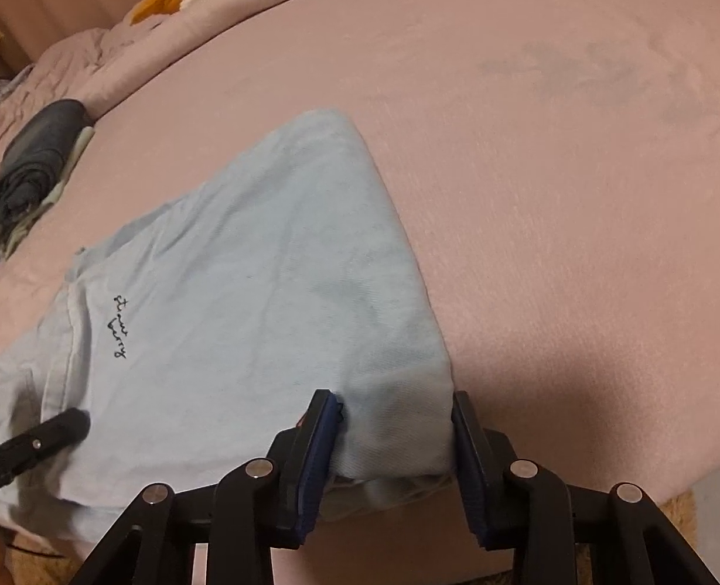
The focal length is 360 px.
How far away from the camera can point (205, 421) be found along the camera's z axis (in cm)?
13.2

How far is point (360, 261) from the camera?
0.441ft

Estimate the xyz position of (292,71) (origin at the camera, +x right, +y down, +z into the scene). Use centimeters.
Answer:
(-6.3, -19.3, 27.1)

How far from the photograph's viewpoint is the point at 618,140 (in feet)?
0.449

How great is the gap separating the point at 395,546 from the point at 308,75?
0.307 metres

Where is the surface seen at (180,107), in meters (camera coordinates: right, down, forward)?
(-0.206, -0.208, 0.335)

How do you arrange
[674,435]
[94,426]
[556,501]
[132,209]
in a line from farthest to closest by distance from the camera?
[132,209], [94,426], [674,435], [556,501]

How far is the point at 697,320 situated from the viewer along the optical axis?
0.301 feet

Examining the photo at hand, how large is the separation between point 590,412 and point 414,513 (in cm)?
6.6

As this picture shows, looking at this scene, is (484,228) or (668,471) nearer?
(668,471)

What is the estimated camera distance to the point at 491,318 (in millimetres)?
121

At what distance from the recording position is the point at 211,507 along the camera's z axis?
0.224 feet

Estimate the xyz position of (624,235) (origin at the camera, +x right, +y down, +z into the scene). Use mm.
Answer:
(105, -24, 116)

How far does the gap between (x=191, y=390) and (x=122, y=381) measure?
55 millimetres

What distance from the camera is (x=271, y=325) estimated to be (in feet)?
0.454

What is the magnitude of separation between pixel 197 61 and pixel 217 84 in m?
0.175

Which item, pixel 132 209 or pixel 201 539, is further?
pixel 132 209

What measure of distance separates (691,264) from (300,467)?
159 millimetres

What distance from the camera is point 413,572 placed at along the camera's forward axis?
3.58 inches

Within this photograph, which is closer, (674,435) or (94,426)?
(674,435)

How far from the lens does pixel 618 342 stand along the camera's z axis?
101 mm

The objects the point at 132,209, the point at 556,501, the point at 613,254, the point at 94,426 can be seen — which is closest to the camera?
the point at 556,501

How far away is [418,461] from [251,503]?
5.4 centimetres
